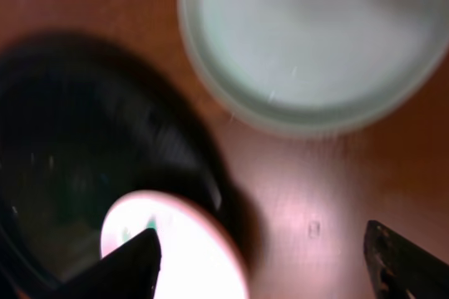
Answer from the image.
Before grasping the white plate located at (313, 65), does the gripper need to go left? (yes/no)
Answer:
no
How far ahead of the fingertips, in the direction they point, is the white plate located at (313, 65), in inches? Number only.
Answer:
5.7
